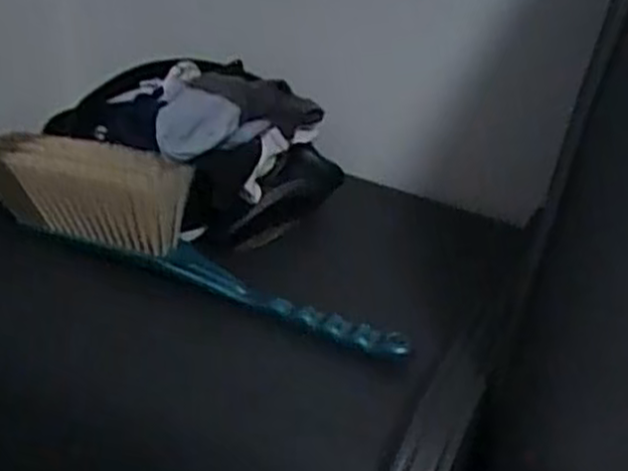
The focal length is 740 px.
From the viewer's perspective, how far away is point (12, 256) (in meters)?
0.689

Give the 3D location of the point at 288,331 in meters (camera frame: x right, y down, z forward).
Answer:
(-0.020, 0.077, 0.597)

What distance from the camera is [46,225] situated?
26.11 inches

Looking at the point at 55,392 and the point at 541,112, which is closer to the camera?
the point at 55,392

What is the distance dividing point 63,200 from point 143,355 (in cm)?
15.4

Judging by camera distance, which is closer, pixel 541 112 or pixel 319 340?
pixel 319 340

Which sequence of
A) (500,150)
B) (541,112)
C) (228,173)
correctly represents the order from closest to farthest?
(228,173) < (541,112) < (500,150)

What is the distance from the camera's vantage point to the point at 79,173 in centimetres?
60.4

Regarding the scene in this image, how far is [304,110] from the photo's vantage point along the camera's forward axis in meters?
0.776

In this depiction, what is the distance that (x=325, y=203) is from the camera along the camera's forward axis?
733mm

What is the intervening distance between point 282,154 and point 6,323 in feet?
1.003

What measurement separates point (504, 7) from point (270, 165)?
0.282 m

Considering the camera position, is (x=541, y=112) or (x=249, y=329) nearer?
(x=249, y=329)

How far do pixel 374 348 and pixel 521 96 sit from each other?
533mm

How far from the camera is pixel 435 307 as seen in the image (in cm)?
66.5

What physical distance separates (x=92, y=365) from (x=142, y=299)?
0.092 meters

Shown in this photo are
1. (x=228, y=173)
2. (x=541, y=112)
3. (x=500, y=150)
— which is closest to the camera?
(x=228, y=173)

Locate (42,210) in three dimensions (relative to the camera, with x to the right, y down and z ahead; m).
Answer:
(-0.236, -0.022, 0.654)

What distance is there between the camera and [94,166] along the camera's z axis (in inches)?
24.09

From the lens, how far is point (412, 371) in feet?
1.867

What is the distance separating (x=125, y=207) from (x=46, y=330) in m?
0.187

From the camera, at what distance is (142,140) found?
61.9 centimetres

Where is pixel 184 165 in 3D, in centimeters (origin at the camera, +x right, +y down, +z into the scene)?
(-10.4, -5.6, 60.4)
